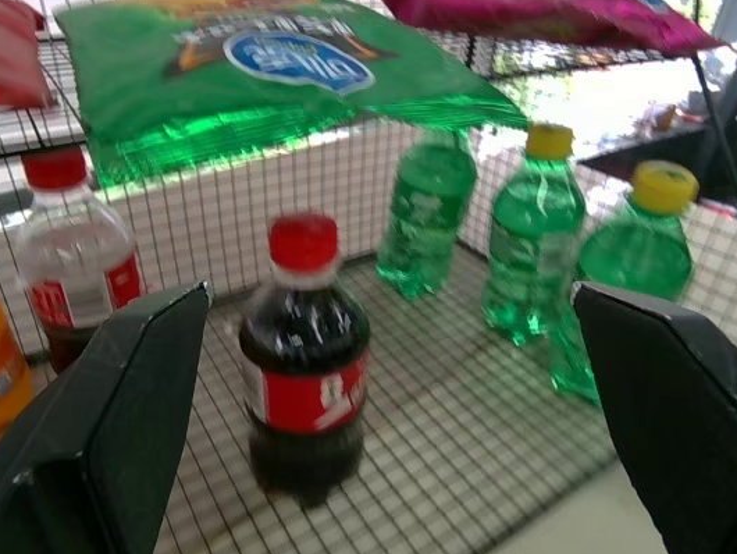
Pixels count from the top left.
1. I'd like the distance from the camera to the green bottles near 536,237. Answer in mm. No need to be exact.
roughly 358 millimeters
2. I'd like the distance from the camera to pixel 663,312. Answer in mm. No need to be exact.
roughly 83 millimeters
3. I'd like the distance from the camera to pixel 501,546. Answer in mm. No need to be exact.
roughly 280 millimeters
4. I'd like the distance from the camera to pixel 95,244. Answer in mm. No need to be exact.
roughly 281 millimeters
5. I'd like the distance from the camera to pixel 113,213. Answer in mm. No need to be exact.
roughly 299 millimeters
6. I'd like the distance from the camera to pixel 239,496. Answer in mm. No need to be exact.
roughly 292 millimeters
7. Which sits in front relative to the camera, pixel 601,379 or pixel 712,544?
pixel 712,544
